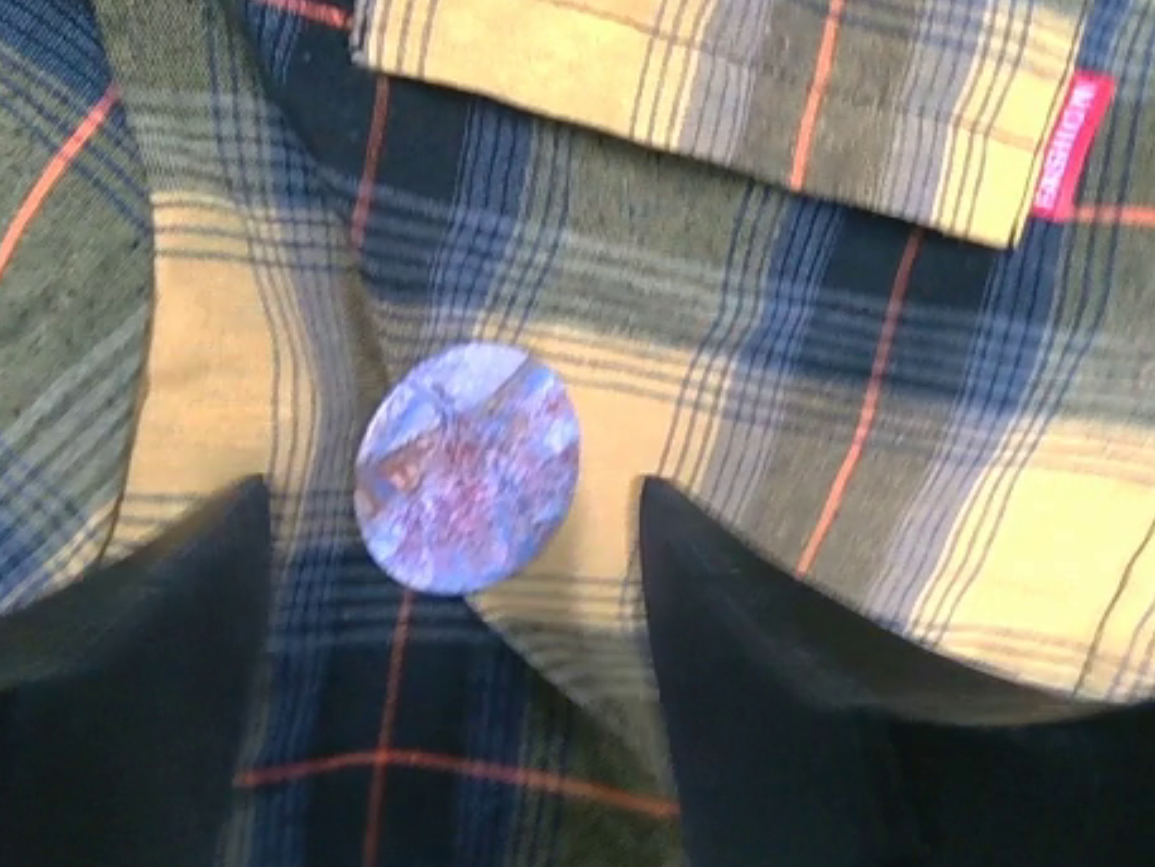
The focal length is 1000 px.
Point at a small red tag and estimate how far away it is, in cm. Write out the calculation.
Position in the image: (1075, 150)
Opposite edges: (1049, 220), (1096, 71)
Span in the image = sqrt((1096 - 1049)**2 + (220 - 71)**2) = 156 px
True span ~ 2.6 cm
Distance from the camera = focal length * true span / span in the image = 1000 * 2.6 / 156 = 16.7 cm
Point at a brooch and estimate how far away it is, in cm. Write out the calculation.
Position in the image: (468, 468)
Opposite edges: (467, 342), (467, 592)
Span in the image = 592 - 342 = 250 px
True span ~ 4.4 cm
Distance from the camera = focal length * true span / span in the image = 1000 * 4.4 / 250 = 17.6 cm
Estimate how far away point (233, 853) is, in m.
0.159
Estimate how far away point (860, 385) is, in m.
0.180
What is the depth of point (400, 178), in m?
0.148
